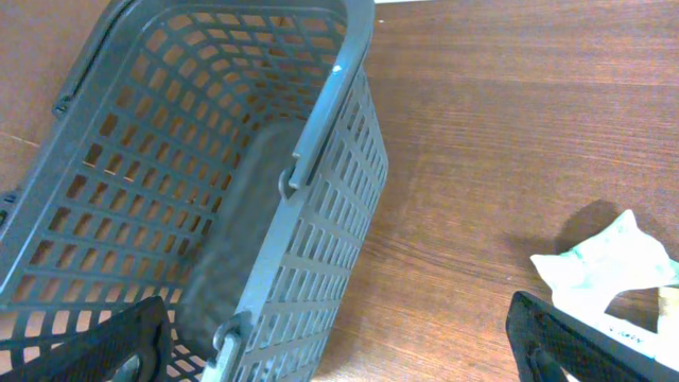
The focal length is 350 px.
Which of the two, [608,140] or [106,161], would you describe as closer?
[106,161]

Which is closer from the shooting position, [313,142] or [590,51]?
[313,142]

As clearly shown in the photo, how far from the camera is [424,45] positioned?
0.542 meters

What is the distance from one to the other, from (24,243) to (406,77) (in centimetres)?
49.8

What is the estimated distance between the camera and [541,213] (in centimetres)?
40.8

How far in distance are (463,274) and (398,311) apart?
92mm

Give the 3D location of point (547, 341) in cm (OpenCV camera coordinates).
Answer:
(4.6, 3.3, 7.7)

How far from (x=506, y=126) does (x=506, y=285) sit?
0.675 ft

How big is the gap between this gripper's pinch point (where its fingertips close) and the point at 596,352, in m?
0.058

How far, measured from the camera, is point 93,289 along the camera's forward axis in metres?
0.376

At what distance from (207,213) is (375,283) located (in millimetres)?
266

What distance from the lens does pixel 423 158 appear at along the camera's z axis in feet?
1.585

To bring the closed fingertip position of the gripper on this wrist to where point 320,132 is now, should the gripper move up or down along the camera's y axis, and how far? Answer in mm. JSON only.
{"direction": "up", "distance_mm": 70}

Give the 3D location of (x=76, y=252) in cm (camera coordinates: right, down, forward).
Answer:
(-26.5, 6.0, 34.2)

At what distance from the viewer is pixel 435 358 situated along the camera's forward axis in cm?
40.0

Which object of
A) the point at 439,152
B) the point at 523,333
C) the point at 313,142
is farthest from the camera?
the point at 439,152

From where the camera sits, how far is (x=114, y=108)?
33.8 centimetres

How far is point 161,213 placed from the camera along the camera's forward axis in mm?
439

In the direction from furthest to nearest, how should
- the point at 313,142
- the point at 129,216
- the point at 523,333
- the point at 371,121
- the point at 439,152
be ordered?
1. the point at 439,152
2. the point at 129,216
3. the point at 371,121
4. the point at 313,142
5. the point at 523,333

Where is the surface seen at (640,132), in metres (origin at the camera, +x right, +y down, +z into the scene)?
(0.348, -0.070, 0.397)

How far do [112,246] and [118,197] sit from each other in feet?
0.181

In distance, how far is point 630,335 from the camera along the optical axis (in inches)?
13.32

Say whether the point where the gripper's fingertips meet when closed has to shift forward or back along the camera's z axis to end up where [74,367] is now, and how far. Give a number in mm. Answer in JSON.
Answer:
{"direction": "back", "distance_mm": 34}

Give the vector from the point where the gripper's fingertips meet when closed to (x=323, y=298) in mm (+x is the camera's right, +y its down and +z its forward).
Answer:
(-17, 72, 245)

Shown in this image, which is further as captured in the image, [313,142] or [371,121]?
[371,121]

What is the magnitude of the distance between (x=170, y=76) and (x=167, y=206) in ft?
0.529

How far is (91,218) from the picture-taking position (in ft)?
1.150
